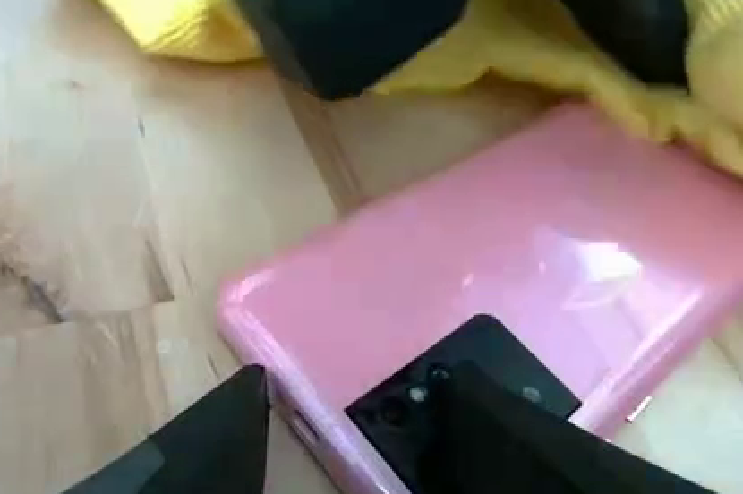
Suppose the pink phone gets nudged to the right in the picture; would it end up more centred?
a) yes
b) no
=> b) no
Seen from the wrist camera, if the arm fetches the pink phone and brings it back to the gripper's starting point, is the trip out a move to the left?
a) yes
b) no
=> b) no
